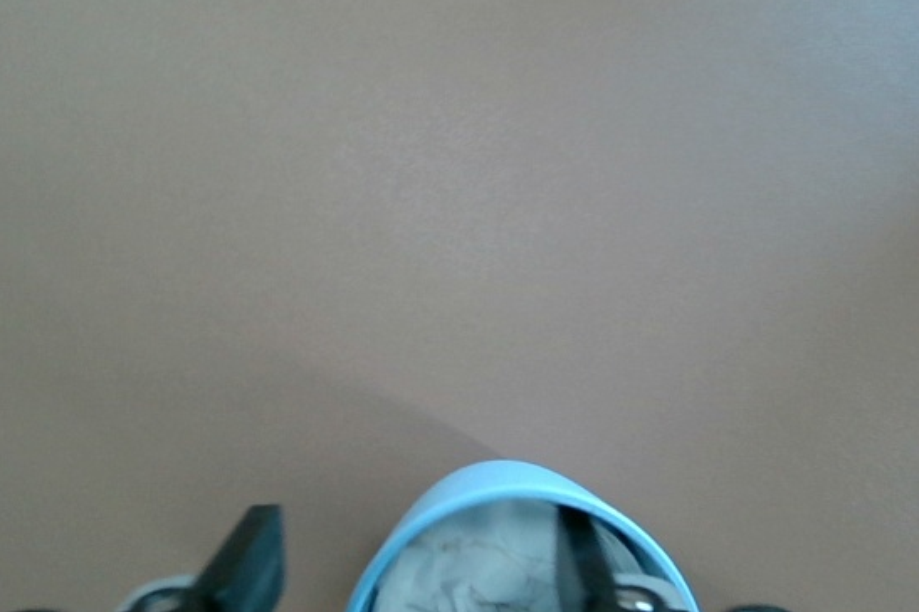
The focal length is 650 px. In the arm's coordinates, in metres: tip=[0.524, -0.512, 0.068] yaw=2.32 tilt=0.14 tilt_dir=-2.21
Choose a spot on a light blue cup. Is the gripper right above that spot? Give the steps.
Light blue cup: pixel (508, 584)
Going straight down, the gripper lands at: (418, 532)
Gap right in the image ≈ 0.022 m
Gap up in the image ≈ -0.011 m
Image right, in the arm's axes = (cos(yaw), sin(yaw)) = (cos(2.32), sin(2.32)) = (-0.681, 0.732)
Image up, in the arm's axes = (-sin(yaw), cos(yaw)) = (-0.732, -0.681)
Move = gap right × image right + gap up × image up = 0.022 × (-0.681, 0.732) + (-0.011) × (-0.732, -0.681) = (-0.007, 0.024) m
Goal = tip + move = (0.524, -0.512) + (-0.007, 0.024) = (0.517, -0.488) m
Distance to move = √((-0.007)² + 0.024²) = 0.025 m
Lined up (within 0.02 m)? 0.025 ≥ 0.02, so no
